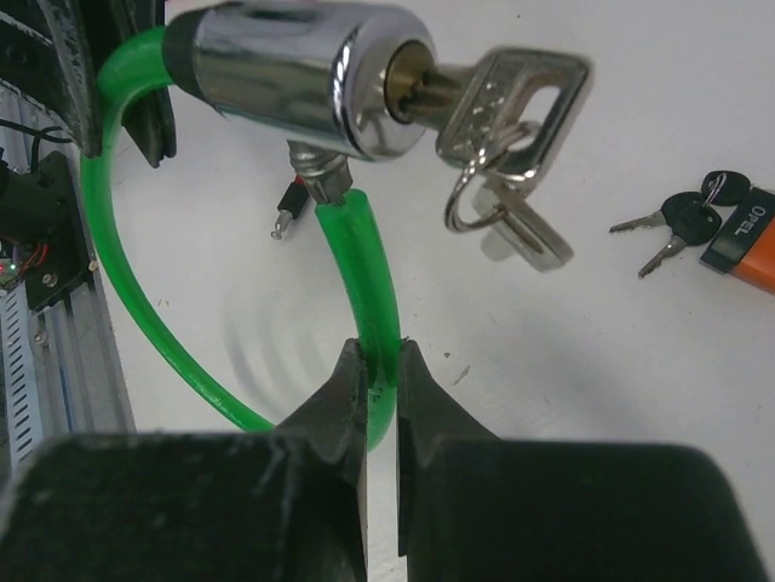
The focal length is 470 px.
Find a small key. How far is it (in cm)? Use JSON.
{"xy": [724, 188], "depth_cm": 27.1}
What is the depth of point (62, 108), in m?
0.152
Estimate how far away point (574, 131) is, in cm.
32.6
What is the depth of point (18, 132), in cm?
58.6
